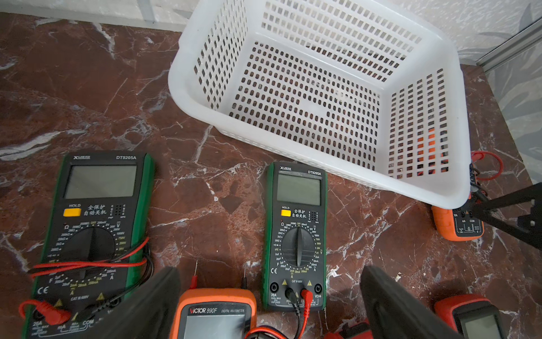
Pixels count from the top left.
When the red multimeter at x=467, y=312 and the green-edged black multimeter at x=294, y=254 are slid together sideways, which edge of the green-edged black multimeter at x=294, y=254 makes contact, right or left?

Right

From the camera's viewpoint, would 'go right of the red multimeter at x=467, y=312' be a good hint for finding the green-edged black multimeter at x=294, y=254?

No

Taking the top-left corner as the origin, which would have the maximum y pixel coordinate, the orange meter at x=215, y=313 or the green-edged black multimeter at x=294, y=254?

The orange meter

